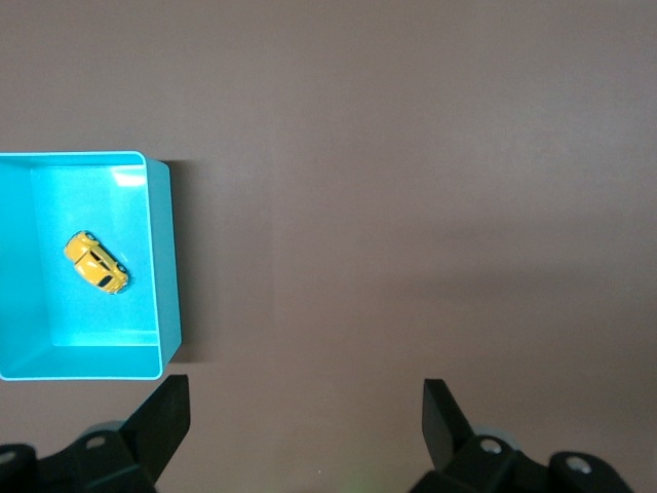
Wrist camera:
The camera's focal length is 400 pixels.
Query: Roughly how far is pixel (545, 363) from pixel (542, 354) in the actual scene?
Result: Approx. 16 millimetres
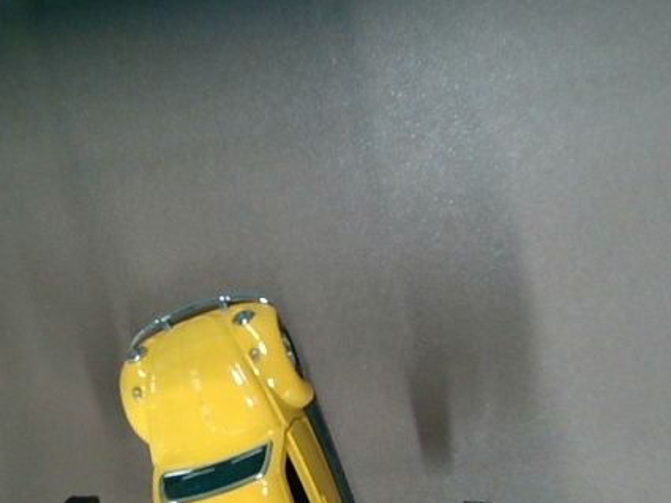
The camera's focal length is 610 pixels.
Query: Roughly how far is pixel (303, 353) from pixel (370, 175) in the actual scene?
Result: Approx. 53 millimetres
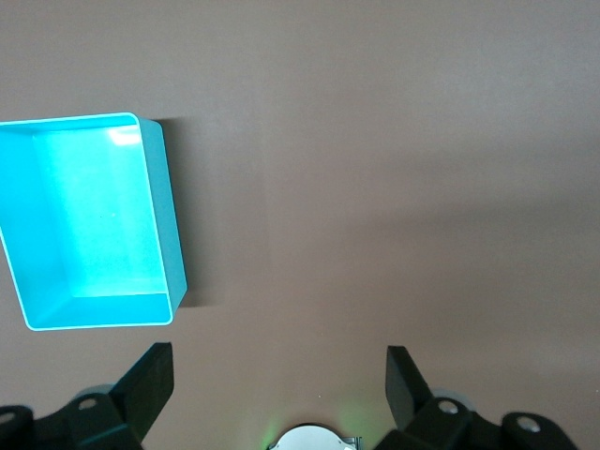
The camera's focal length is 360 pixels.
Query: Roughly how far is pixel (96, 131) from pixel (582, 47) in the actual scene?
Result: Approx. 777 millimetres
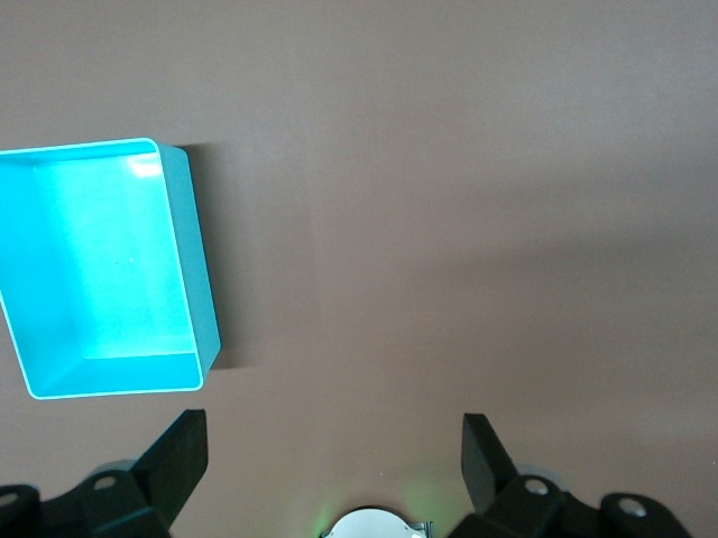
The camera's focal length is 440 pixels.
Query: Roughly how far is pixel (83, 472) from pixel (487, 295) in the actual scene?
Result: Approx. 728 millimetres
